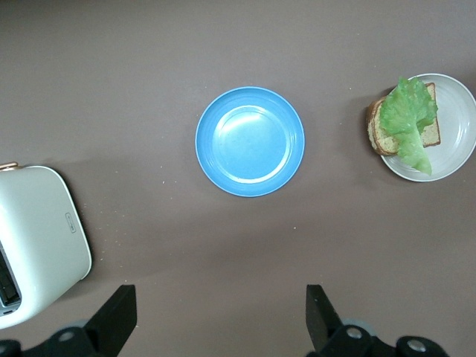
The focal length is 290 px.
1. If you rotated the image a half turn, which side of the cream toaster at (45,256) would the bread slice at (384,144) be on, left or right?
left
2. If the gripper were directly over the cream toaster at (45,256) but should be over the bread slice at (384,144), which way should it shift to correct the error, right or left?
right
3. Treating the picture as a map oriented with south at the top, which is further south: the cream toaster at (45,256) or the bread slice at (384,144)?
the bread slice
